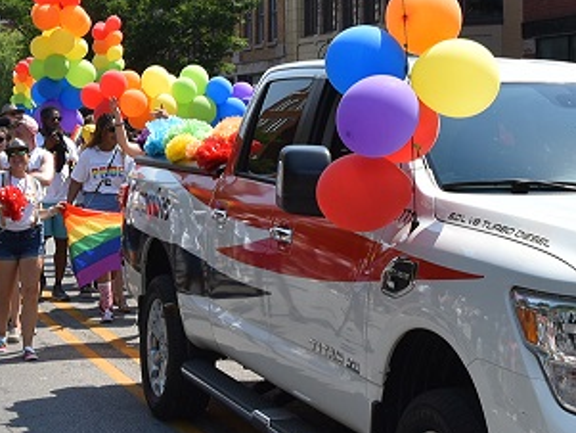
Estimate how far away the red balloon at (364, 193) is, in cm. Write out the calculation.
Edges: (315, 193), (412, 193)
Actual size ≈ 37.5 cm
Apparent size = 412 - 315 = 97 px
Focal length ≈ 1470 px
Distance = focal length × actual size / apparent size = 1470 × 37.5 / 97 = 568.3 cm
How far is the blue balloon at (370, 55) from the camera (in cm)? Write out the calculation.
Edges: (324, 67), (403, 48)
Actual size ≈ 34.6 cm
Apparent size = √((403 - 324)² + (67 - 48)²) = 81 px
Distance = focal length × actual size / apparent size = 1470 × 34.6 / 81 = 627.9 cm
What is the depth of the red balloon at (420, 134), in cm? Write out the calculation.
Edges: (427, 106), (395, 163)
Actual size ≈ 26.3 cm
Apparent size = √((427 - 395)² + (163 - 106)²) = 65 px
Distance = focal length × actual size / apparent size = 1470 × 26.3 / 65 = 594.8 cm
